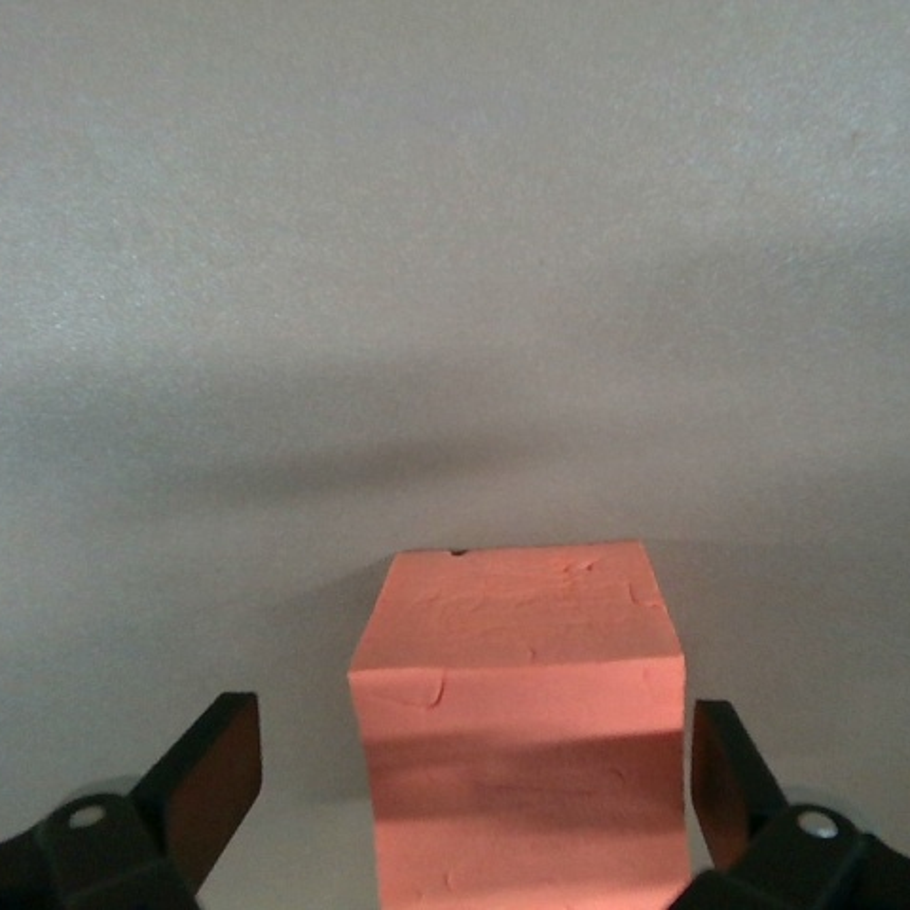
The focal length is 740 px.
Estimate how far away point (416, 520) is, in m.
0.182
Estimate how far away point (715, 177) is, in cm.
16.1
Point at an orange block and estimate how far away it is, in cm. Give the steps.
Location: (520, 673)
Edges: (360, 733), (681, 724)
Apparent size = √((681 − 360)² + (733 − 724)²) = 321 px
Actual size ≈ 5.8 cm
Depth = focal length × actual size / apparent size = 740 × 5.8 / 321 = 13.4 cm
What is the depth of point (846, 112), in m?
0.157
